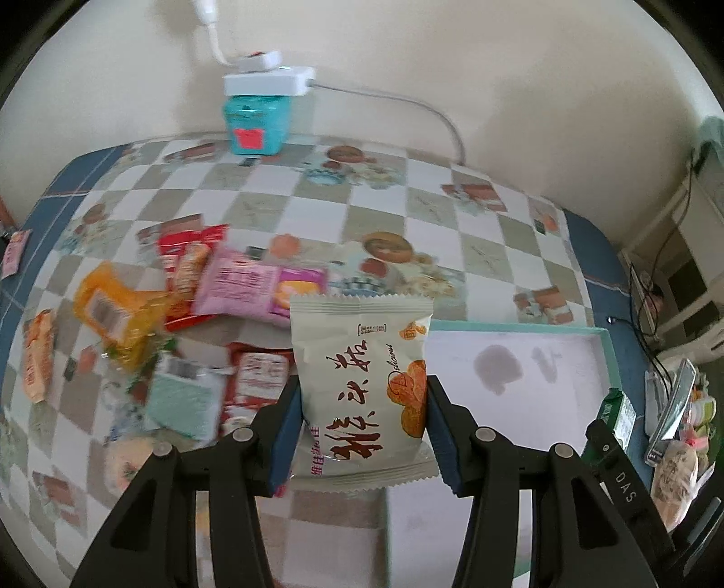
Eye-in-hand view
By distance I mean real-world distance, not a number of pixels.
1. Calculate the distance from pixel <375, 274> to pixel <135, 368>. Reply in plain English.
Just about 233 mm.
2. 400 mm: is pixel <375, 274> farther than that from the camera? Answer yes or no.
No.
3. Pixel <135, 368> further away than pixel <518, 504>? Answer yes or no.
Yes.
4. what is the distance from camera to pixel <283, 262> minus the distance to pixel <295, 381>
Reply in plain English.
Around 140 mm deeper.
5. So how far away from us is pixel <320, 230> in this picture? Reply in plain English.
Roughly 271 mm from the viewpoint.
6. Give the depth of pixel <392, 211> relative to the camera. Reply in plain English.
It's roughly 299 mm from the lens.
7. How far apart, point to point, are pixel <295, 381> and pixel <392, 211>? Reply in plain English.
Around 246 mm.
